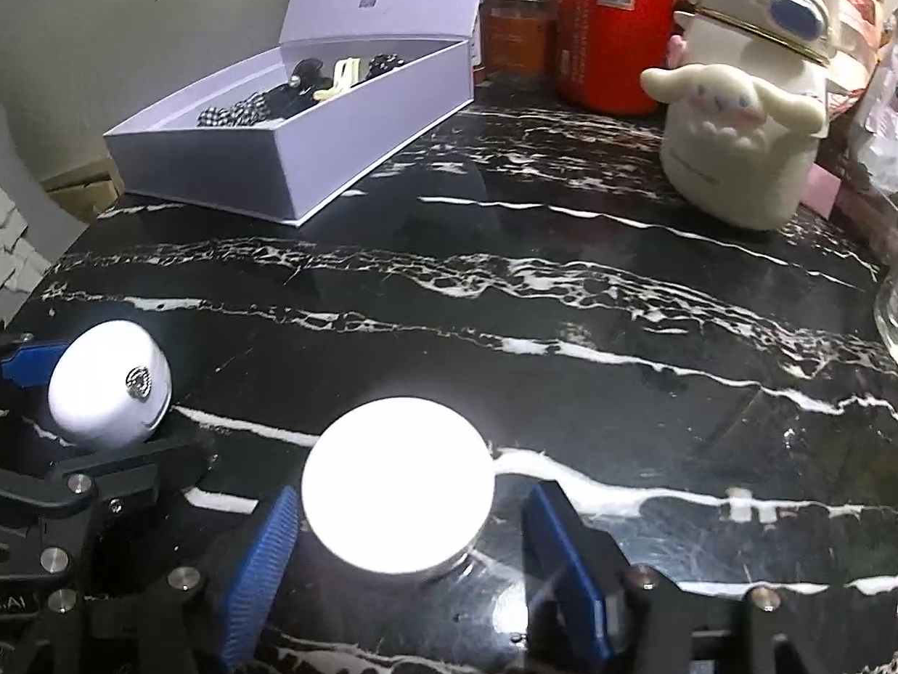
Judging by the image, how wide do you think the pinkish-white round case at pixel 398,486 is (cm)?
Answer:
about 5.0 centimeters
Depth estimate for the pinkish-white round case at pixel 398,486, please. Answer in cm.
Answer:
about 10.9 centimeters
